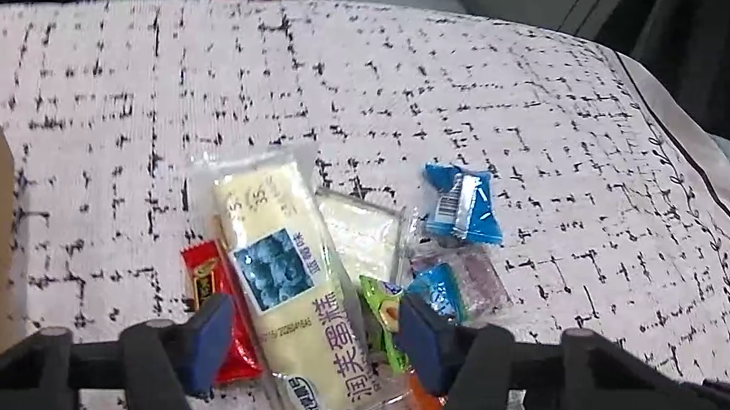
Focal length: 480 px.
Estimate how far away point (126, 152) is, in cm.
26.8
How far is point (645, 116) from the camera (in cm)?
40.2
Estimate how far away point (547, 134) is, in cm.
35.3
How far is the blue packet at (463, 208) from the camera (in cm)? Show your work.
Actual span ≈ 4.1 cm
Edges: (463, 169), (463, 240)
Span in pixels = 240 - 169 = 71 px
Distance = focal length × actual span / span in pixels = 480 × 4.1 / 71 = 27.7 cm
